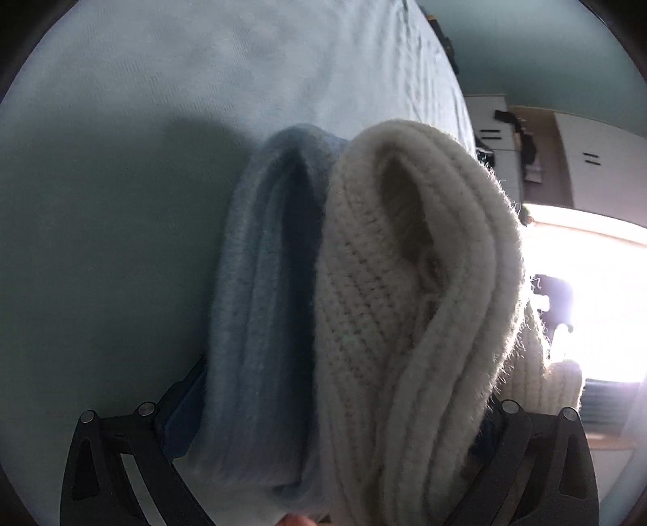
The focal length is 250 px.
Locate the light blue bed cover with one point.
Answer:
(162, 81)

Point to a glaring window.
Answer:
(586, 283)

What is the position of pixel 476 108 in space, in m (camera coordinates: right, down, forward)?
(0.978, -1.127, 1.129)

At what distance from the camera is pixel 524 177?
121.8 centimetres

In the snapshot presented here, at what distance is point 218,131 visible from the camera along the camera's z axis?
0.09 meters

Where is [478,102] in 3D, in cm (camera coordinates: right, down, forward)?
(100.1, -117.9, 111.7)

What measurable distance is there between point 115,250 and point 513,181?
1592mm

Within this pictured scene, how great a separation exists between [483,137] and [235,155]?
5.413 ft

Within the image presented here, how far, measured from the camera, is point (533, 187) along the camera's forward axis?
118.9cm

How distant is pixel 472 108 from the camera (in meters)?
1.15

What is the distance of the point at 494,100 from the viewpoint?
1.04 meters

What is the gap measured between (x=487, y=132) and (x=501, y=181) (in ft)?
1.19

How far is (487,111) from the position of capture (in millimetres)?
1088

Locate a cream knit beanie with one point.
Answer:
[384,304]

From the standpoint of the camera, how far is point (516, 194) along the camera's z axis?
103.7 cm

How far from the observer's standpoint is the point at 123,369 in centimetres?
7.2
